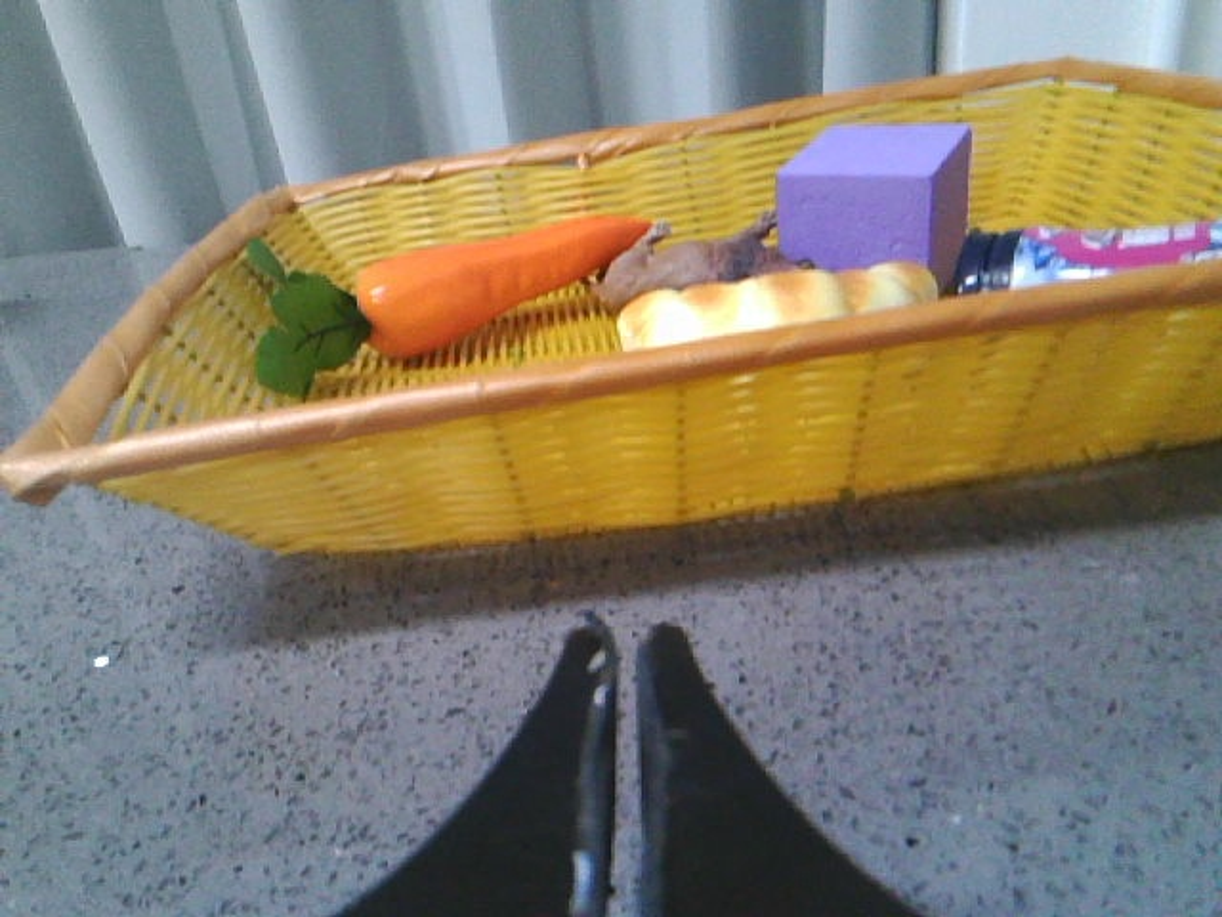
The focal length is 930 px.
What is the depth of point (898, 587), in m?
0.24
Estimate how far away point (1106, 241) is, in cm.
28.3
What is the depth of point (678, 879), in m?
0.07
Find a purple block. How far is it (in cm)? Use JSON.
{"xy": [871, 191], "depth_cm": 35.2}
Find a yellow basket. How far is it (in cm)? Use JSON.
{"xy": [531, 430], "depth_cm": 22.1}
